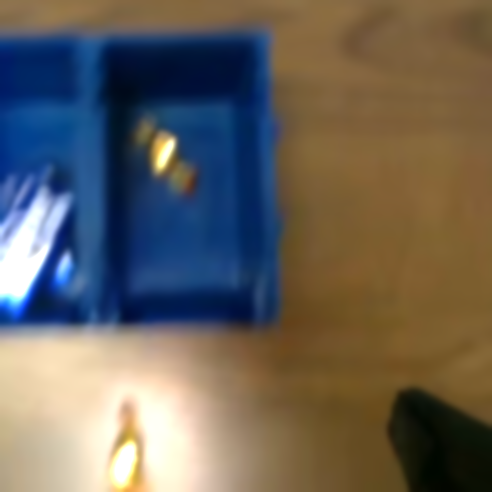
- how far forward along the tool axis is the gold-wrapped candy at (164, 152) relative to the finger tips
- 0.237 m.
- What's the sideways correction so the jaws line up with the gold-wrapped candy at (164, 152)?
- 0.020 m left.
